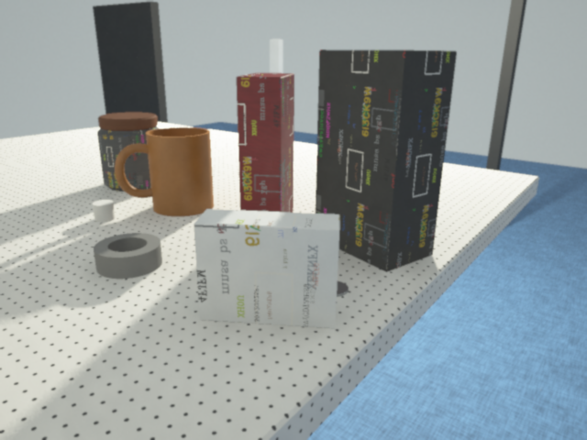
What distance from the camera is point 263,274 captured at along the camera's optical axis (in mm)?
307

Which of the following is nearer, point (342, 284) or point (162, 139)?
point (342, 284)

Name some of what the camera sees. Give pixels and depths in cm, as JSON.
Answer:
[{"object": "box", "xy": [382, 149], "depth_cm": 37.3}, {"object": "cap", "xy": [104, 211], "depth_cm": 50.4}]

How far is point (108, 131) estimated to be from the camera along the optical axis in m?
0.59

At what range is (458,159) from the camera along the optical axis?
4.46 meters

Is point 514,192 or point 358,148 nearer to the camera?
point 358,148

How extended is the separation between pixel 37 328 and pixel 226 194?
0.32m

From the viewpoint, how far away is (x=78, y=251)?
0.43 metres

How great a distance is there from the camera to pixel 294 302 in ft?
1.02

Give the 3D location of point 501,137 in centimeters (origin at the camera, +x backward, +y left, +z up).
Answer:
(-234.6, -103.5, 41.4)

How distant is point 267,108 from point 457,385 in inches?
50.06

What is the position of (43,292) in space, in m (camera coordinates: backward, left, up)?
(-0.359, 0.190, -0.056)

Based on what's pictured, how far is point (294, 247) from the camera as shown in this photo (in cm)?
29.8

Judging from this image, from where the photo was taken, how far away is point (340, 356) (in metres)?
0.29

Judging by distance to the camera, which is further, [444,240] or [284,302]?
[444,240]

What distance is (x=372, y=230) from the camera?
40.0 centimetres

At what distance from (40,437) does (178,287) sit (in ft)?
0.51

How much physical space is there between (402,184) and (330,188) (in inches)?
3.06
